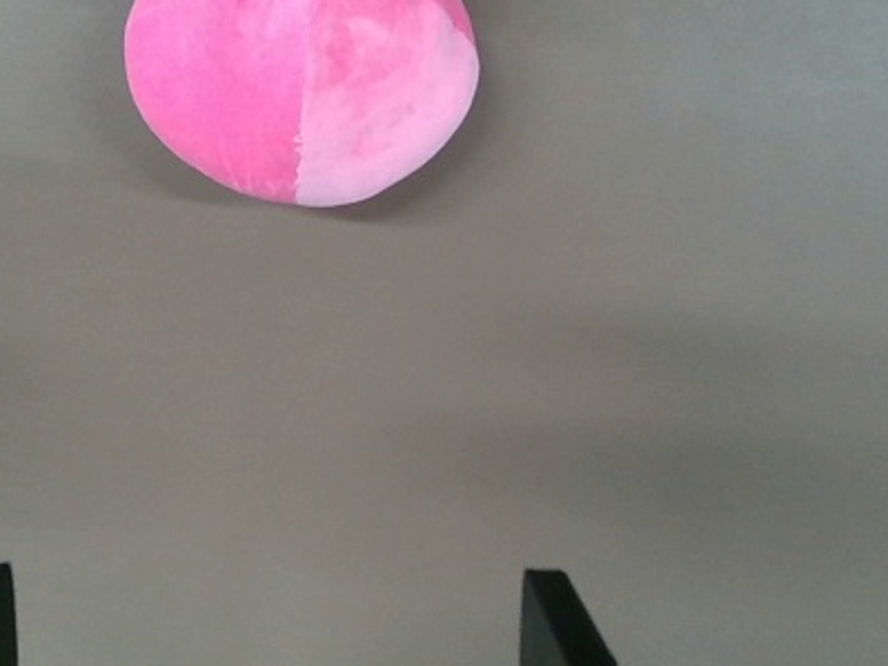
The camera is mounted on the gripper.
[request] Say right or left: which way should the plush move to be centred horizontally in this photo?
[reply] right
[request] Would a 10 cm forward shift leave the gripper's fingertips beyond the plush? Answer yes or no.
[reply] No.
